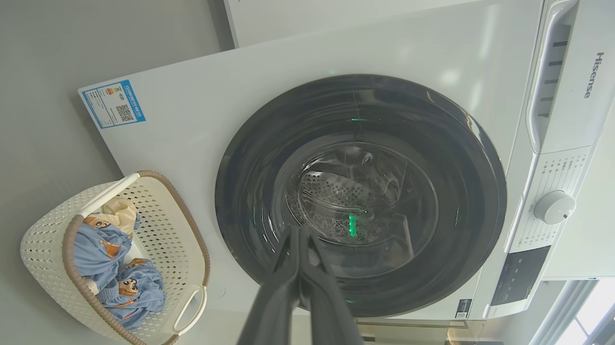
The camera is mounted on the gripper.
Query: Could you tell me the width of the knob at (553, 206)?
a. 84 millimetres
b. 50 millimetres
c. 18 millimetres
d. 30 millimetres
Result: b
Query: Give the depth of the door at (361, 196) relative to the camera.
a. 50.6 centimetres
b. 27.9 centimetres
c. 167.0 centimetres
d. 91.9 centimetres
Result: a
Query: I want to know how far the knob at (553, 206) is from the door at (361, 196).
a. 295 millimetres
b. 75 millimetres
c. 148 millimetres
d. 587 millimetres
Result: a
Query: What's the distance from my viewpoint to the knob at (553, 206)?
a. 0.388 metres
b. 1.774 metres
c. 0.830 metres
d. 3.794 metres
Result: a
